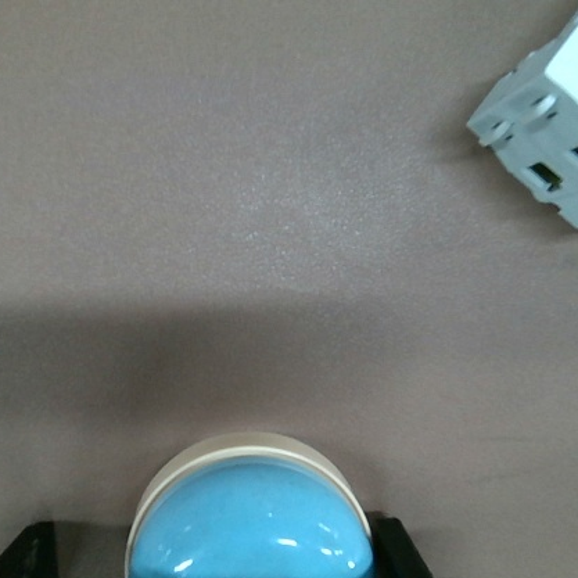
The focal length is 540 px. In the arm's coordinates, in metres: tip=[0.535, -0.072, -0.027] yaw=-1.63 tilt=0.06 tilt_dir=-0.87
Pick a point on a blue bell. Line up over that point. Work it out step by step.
Blue bell: at (250, 556)
Where the gripper would land: (214, 530)
Error right in the picture ≈ 0.009 m
Error up in the picture ≈ 0.018 m, ignoring height (the point only appears below the landing spot because of the viewpoint)
Picture right, in the arm's axes = (cos(yaw), sin(yaw)) = (cos(-1.63), sin(-1.63)) = (-0.059, -0.998)
Picture up, in the arm's axes = (-sin(yaw), cos(yaw)) = (0.998, -0.059)
Move = error right × picture right + error up × picture up = 0.009 × (-0.059, -0.998) + 0.018 × (0.998, -0.059) = (0.017, -0.010) m
Target = tip + move = (0.535, -0.072) + (0.017, -0.010) = (0.552, -0.082) m
Distance to move = √(0.017² + (-0.010)²) = 0.01972 m
Already lined up (within 0.02 m)? 0.01972 < 0.02, so yes
